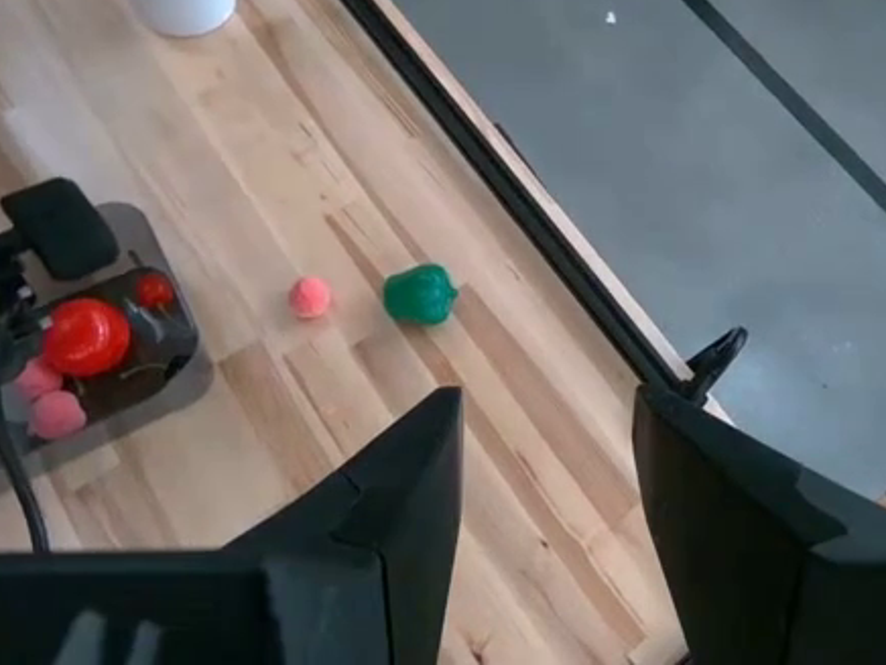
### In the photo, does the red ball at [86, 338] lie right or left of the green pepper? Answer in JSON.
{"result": "left"}

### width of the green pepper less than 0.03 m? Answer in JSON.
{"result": false}

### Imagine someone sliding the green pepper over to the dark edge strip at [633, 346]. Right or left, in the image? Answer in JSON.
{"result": "right"}

